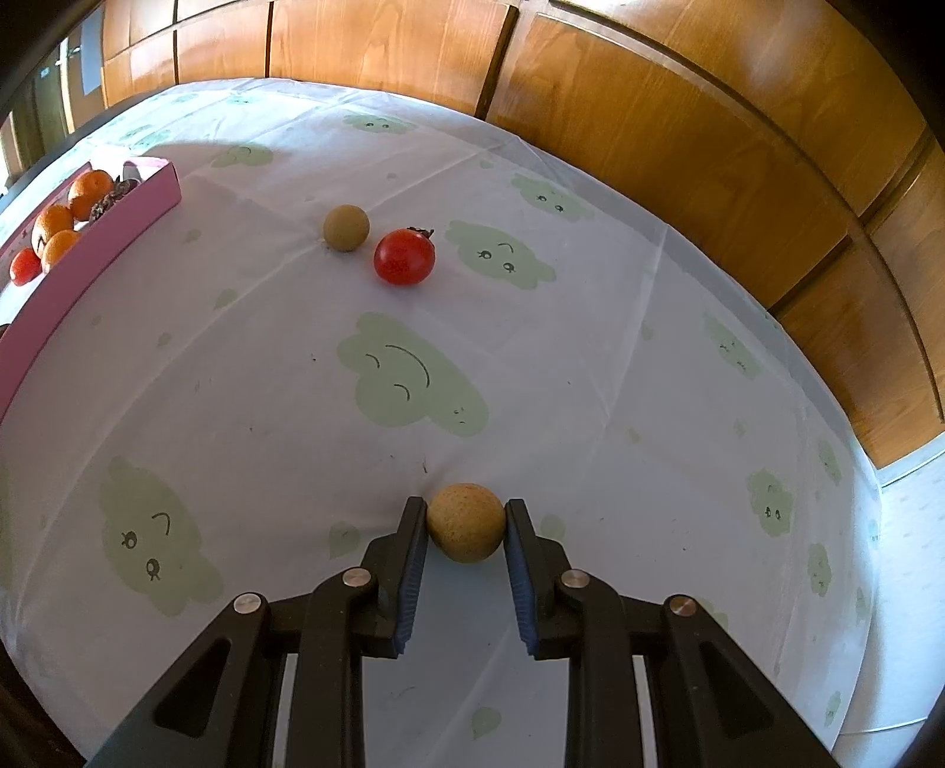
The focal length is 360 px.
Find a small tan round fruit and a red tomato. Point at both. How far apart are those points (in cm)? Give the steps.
Small tan round fruit: pixel (464, 516), depth ≈ 10.3 cm
Red tomato: pixel (405, 254), depth ≈ 14.9 cm
Offset in the image plane ≈ 10.3 cm
Depth offset = 14.9 - 10.3 = 4.6 cm
Straight-line distance = √(offset in the image plane² + depth offset²) = √(10.3² + 4.6²) = 11.3 cm
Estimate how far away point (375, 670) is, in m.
0.09
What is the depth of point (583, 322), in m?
0.18
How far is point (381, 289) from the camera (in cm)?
15.9
